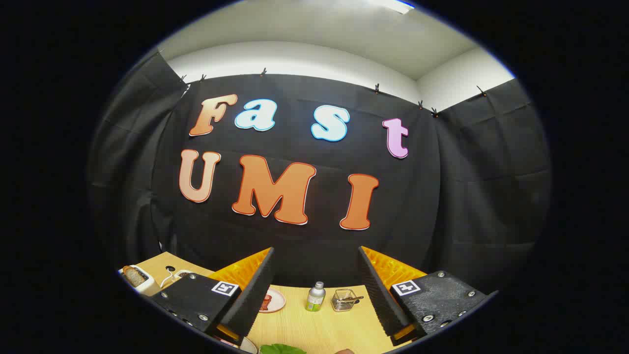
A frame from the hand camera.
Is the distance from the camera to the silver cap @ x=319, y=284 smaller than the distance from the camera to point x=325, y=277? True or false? True
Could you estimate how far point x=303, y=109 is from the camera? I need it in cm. Approximately 84.2 cm
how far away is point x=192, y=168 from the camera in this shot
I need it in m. Approximately 0.684 m
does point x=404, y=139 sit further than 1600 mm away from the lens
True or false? False
